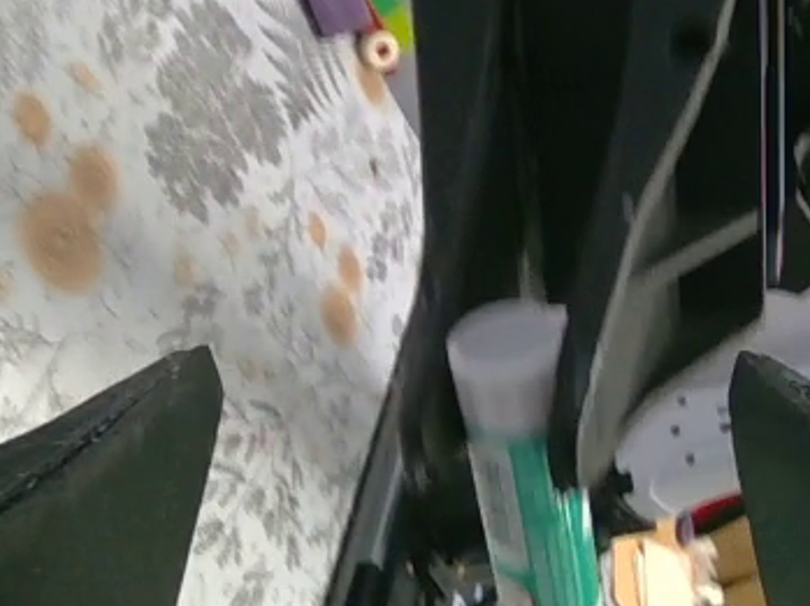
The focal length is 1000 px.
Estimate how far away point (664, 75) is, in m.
0.176
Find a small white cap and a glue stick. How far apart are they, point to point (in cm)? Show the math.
Small white cap: at (502, 344), depth ≈ 16.0 cm
Glue stick: at (537, 518), depth ≈ 16.7 cm
Offset across the image ≈ 3.1 cm
Depth offset = 16.7 - 16.0 = 0.7 cm
Total distance = sqrt(offset across the image^2 + depth offset^2) = sqrt(3.1^2 + 0.7^2) = 3.2 cm
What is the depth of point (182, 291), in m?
0.492
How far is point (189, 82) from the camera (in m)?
0.543
